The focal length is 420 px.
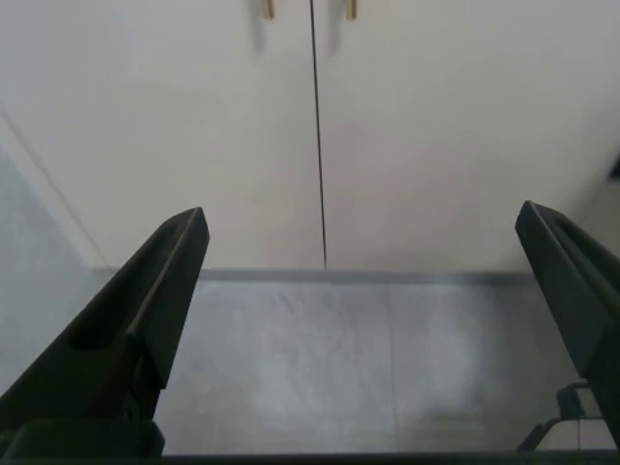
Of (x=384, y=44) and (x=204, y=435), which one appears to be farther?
(x=204, y=435)

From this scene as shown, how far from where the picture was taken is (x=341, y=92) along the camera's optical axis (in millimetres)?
512

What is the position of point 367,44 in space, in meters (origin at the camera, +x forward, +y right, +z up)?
(0.464, 0.065, 0.211)

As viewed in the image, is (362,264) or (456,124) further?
(362,264)

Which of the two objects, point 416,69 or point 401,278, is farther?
point 401,278

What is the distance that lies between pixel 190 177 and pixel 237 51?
217 mm

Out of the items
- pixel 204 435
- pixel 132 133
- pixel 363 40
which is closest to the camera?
pixel 363 40

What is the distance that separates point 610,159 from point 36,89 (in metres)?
0.769

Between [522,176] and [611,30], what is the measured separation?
0.705ft

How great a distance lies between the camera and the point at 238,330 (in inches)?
33.99

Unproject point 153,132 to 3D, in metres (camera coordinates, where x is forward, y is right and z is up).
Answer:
(0.570, -0.210, 0.135)

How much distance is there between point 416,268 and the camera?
77.8 cm

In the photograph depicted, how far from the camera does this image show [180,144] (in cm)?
58.3

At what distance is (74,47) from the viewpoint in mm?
483

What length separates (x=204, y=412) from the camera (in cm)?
75.5

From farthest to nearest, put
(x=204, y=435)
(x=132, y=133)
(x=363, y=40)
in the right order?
(x=204, y=435)
(x=132, y=133)
(x=363, y=40)

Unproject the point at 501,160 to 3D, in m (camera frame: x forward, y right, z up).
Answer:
(0.576, 0.273, 0.102)

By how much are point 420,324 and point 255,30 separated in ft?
2.060

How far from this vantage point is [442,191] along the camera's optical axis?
62.6cm

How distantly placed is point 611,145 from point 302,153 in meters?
0.427

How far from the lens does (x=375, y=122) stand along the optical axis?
0.541 metres

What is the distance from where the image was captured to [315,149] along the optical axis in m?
0.580

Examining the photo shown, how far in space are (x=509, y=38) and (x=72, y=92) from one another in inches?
20.55
